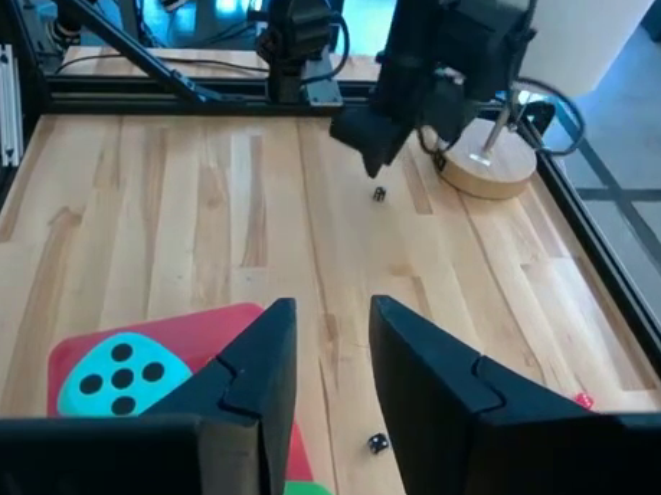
Question: Check whether the distance from the camera to the point at 409,272 is below 90 centimetres.
Answer: Yes

Question: Check whether the distance from the camera to the point at 147,218 is below 100 centimetres.
Answer: Yes

Question: Check whether the distance from the camera to the point at 474,344 is below 130 centimetres.
Answer: Yes

Question: Check whether the distance from the camera to the point at 632,207 is below 400 centimetres.
Answer: Yes

Question: Check whether the distance from the camera to the point at 195,307 is below 29 centimetres.
Answer: No

Question: Check whether the distance from the camera to the point at 441,261 is below 29 centimetres.
Answer: No

Question: Tell me the distance from the viewpoint to the point at 294,19. (in cm)
Answer: The depth is 58.6 centimetres.

